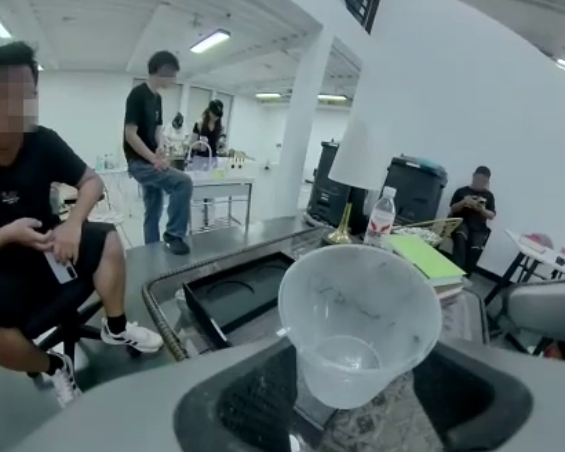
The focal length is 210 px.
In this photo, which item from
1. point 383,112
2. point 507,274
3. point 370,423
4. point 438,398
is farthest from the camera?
point 383,112

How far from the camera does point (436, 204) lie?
1576 mm

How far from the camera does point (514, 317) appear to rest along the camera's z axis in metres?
0.060

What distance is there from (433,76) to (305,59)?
1558 mm

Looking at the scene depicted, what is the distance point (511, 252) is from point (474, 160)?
3.865 feet

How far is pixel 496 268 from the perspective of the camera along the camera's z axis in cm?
152.5

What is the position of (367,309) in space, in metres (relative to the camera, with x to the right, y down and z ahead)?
(0.042, 0.044, 0.096)

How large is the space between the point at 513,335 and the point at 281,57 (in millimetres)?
5007

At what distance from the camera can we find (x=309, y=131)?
245.5 centimetres

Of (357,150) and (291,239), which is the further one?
(291,239)

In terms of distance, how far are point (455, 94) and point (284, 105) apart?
435.0 centimetres

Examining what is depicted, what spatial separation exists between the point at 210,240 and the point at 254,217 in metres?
1.169

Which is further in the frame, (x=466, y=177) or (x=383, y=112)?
(x=383, y=112)

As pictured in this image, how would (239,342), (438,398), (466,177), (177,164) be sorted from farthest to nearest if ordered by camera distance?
(177,164) → (466,177) → (239,342) → (438,398)

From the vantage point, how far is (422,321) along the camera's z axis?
0.067m

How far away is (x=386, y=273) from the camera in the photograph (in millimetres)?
88

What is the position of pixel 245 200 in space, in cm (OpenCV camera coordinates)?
(-40.5, -28.0, 237.2)

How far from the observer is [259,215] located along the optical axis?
10.414 feet

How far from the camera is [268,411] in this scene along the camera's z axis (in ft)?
0.208

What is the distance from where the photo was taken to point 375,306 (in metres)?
0.093

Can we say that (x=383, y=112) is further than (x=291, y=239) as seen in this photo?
Yes

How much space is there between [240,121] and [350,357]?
6.647 m

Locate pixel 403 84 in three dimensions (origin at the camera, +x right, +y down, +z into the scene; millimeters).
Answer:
(1399, -1863, 2073)
